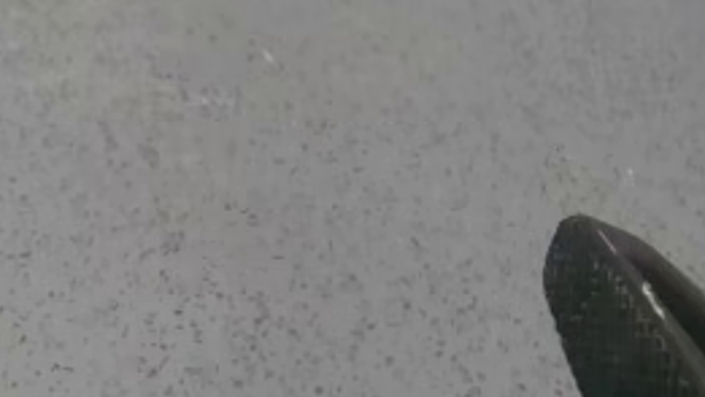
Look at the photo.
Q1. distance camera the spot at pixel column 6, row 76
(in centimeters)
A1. Around 42.4 centimeters.

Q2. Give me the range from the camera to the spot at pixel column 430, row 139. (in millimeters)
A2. Around 443 millimeters.

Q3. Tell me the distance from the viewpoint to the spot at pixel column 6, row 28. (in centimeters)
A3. Around 45.5 centimeters.

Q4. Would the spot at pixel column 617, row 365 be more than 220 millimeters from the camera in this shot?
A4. No.

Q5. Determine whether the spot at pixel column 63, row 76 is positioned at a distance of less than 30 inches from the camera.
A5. Yes.

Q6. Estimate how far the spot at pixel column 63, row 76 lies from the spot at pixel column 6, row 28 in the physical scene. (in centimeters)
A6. Around 5.5 centimeters.

